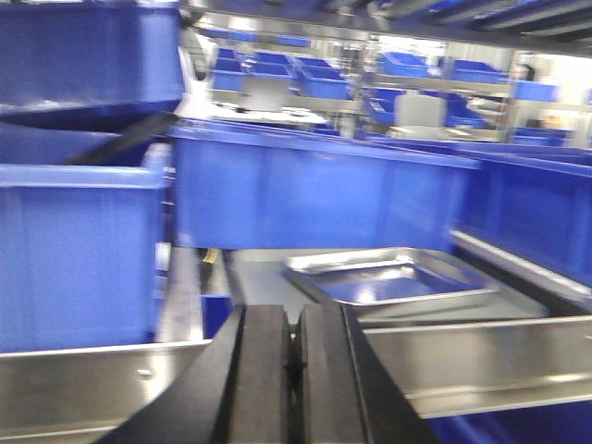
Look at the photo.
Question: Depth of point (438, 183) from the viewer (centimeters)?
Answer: It's 73.6 centimeters away.

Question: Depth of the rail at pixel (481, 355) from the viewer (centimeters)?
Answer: It's 47.8 centimeters away.

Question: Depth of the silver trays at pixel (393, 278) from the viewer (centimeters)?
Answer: It's 65.7 centimeters away.

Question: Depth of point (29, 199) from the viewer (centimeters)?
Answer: It's 36.8 centimeters away.

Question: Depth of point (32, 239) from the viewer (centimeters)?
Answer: It's 37.9 centimeters away.

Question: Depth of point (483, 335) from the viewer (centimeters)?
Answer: It's 47.6 centimeters away.

